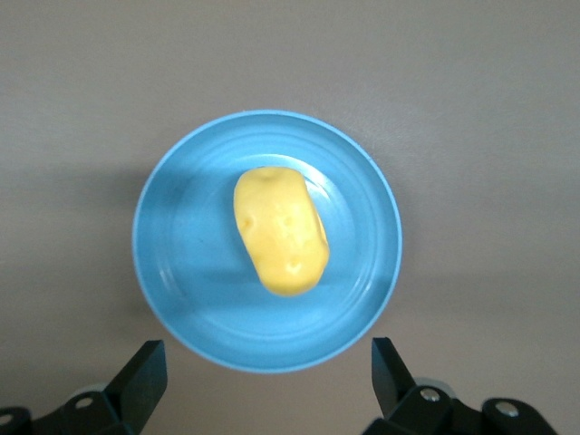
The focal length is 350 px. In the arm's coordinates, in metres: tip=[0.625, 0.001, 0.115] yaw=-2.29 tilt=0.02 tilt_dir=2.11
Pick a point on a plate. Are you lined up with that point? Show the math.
Plate: at (202, 287)
Where the gripper would land: (275, 293)
Offset right in the image ≈ -0.059 m
Offset up in the image ≈ -0.007 m
Image right, in the arm's axes = (cos(yaw), sin(yaw)) = (cos(-2.29), sin(-2.29)) = (-0.659, -0.752)
Image up, in the arm's axes = (-sin(yaw), cos(yaw)) = (0.752, -0.659)
Move = offset right · image right + offset up · image up = -0.059 · (-0.659, -0.752) + (-0.007) · (0.752, -0.659) = (0.034, 0.049) m
Target = tip + move = (0.625, 0.001) + (0.034, 0.049) = (0.659, 0.050) m
Distance to move = √(0.034² + 0.049²) = 0.060 m
Lined up (within 0.02 m)? 0.060 ≥ 0.02, so no
